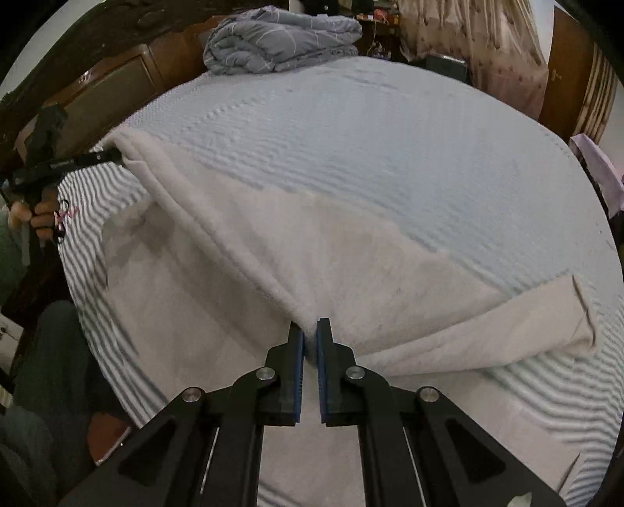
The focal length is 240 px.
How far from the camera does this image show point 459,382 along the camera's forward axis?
0.566ft

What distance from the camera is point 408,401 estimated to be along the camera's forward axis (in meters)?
0.067

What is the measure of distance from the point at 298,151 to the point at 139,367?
1.231ft

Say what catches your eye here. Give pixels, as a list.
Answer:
- pants (566, 312)
- wooden headboard (117, 82)

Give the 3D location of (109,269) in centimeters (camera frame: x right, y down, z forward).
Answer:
(-29.1, 0.7, 25.5)

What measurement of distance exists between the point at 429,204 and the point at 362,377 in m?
0.276

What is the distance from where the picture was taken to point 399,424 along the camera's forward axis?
0.054m

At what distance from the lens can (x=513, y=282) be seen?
0.715 ft

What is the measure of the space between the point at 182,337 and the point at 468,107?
90.9 cm

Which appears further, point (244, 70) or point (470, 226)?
point (244, 70)

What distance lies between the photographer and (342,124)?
0.408 meters

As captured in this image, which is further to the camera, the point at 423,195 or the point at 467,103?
the point at 467,103

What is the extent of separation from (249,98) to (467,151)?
0.560m

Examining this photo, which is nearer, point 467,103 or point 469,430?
point 469,430

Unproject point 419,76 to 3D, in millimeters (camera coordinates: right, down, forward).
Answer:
(448, -781, 692)

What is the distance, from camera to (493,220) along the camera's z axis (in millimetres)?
269

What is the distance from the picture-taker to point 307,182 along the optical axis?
0.314 metres

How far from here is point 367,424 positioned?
5.6cm
